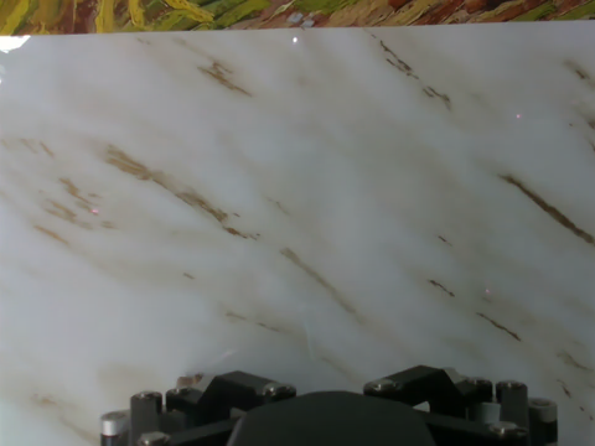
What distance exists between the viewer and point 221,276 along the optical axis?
42.7cm

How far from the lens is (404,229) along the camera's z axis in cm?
41.9

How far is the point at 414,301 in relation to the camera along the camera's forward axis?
0.419 m

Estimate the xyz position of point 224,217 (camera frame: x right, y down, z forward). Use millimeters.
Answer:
(-54, -4, 426)

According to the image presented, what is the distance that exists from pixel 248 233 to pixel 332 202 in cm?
6.8

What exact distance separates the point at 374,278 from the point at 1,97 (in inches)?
12.16

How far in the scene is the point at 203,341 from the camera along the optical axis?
16.83 inches

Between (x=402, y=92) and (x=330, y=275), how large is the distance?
5.88 inches

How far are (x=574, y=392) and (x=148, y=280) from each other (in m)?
0.332

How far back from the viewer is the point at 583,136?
1.350ft

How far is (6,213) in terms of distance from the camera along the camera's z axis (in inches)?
17.09

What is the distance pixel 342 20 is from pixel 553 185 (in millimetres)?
203

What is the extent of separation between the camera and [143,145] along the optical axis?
1.408ft

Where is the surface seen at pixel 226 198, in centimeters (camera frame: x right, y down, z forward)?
(-5.3, -1.8, 42.6)

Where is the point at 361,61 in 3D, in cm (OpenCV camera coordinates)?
(4.8, -12.3, 42.1)

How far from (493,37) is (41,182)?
1.168 feet

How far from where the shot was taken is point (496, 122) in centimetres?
41.5

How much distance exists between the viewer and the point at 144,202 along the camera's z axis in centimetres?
42.9
